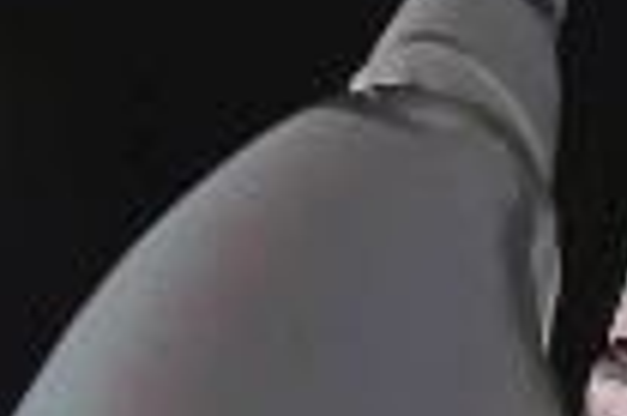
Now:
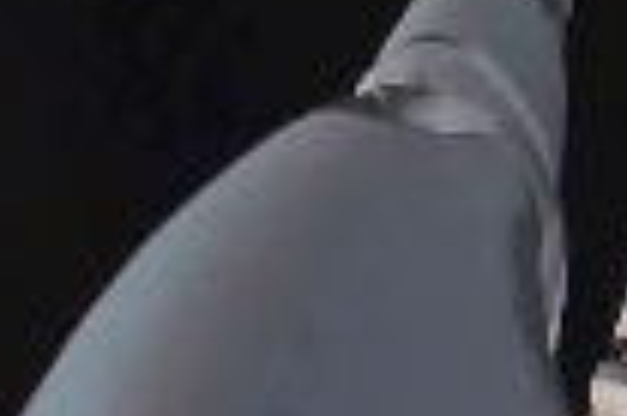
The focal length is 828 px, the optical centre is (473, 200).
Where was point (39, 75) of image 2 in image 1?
[70, 130]
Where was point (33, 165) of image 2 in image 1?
[64, 220]
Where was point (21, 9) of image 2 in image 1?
[52, 63]
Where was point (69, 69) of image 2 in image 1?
[101, 125]
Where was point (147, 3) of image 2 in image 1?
[180, 62]
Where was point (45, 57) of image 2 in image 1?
[76, 112]
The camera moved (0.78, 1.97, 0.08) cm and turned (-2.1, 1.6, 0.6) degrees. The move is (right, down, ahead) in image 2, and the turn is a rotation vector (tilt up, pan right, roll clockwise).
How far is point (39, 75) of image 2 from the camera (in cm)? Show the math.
Match in image 1: (70, 130)
Lens distortion: too large to triangulate
Depth by eye ~ 72.2 cm
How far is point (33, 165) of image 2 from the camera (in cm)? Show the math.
Match in image 1: (64, 220)
Lens distortion: too large to triangulate
Depth by eye ~ 71.7 cm
